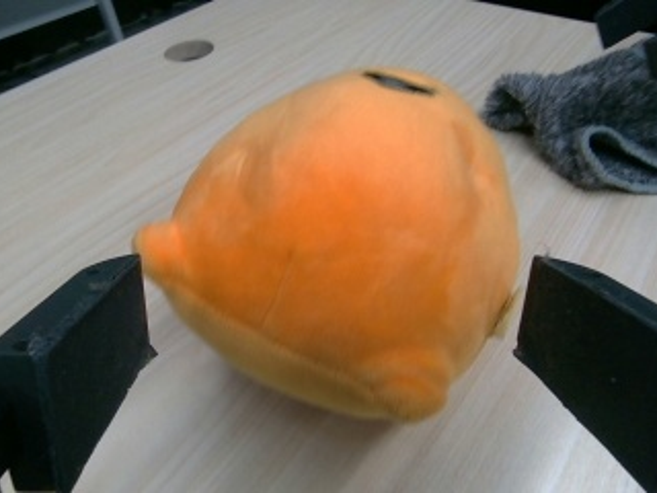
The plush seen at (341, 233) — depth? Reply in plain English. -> Estimated at 0.124 m.
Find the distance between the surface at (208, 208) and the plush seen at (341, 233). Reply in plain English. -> I'd say 0.045 m.
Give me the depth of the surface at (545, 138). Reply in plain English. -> That's 0.291 m.
